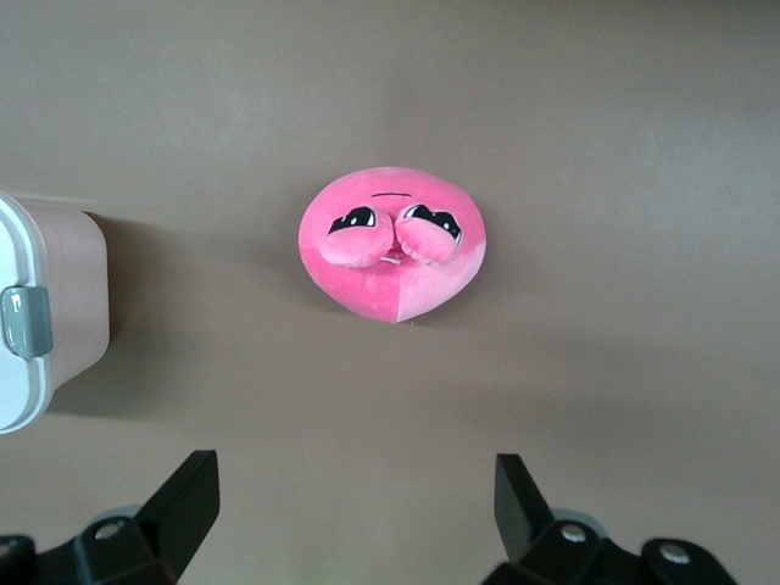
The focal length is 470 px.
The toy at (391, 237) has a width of 157 mm.
